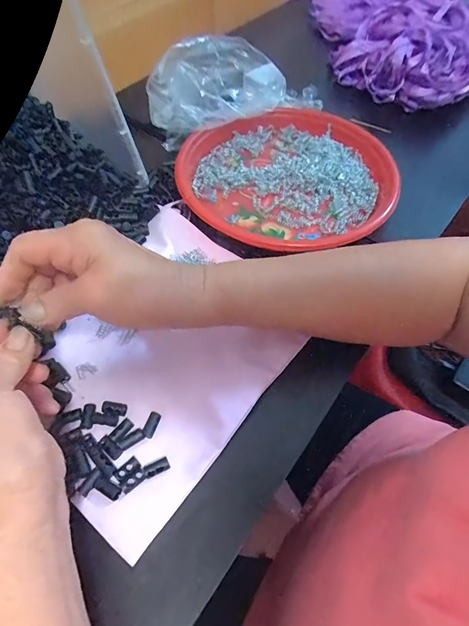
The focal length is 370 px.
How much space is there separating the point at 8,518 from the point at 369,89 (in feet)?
2.040

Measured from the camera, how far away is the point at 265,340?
0.299 metres

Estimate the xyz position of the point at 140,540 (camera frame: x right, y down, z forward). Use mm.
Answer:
(-62, 151, 247)

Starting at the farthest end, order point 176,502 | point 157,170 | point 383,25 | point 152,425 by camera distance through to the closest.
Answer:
point 383,25
point 157,170
point 152,425
point 176,502

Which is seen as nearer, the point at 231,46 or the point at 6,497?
the point at 6,497

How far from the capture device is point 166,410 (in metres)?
0.294

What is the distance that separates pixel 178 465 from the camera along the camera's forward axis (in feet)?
0.891

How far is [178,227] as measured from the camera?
38.5cm

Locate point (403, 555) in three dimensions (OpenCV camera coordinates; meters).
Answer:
(0.098, 0.140, 0.216)

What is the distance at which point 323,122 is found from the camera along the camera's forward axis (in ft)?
1.544

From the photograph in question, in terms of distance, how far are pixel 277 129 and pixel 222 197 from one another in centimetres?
14.4

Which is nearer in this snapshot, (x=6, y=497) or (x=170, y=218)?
(x=6, y=497)

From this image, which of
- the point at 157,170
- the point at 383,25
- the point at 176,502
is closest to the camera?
the point at 176,502

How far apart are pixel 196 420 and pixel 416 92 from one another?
504 mm

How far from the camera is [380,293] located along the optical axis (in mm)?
301

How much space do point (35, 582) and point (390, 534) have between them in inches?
8.14

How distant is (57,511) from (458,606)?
0.206m

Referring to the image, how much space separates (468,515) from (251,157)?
403mm

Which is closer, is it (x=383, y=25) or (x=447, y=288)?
(x=447, y=288)

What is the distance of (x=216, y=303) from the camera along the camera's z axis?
252 mm

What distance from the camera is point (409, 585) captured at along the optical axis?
196 millimetres

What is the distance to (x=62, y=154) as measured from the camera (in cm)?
38.4

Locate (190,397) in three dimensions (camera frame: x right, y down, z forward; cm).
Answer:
(-3.5, 6.6, 29.4)
